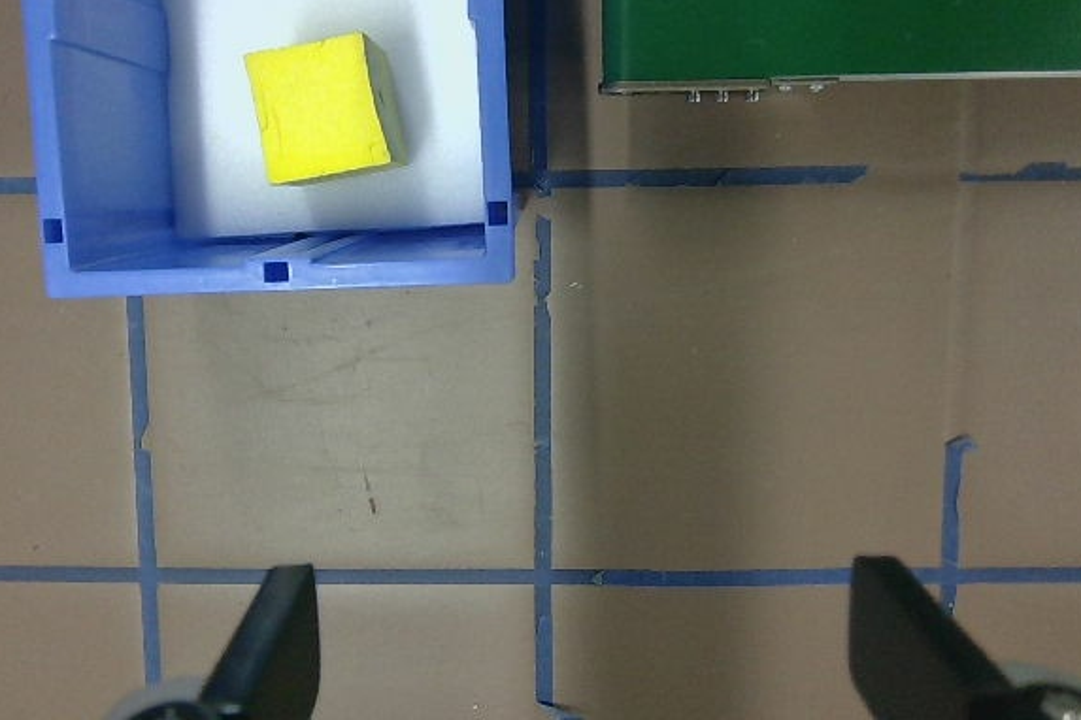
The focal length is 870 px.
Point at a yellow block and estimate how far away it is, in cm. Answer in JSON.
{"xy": [325, 93], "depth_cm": 41.5}
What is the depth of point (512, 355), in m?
0.512
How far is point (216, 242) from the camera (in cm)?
47.5
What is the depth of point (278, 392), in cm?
52.1
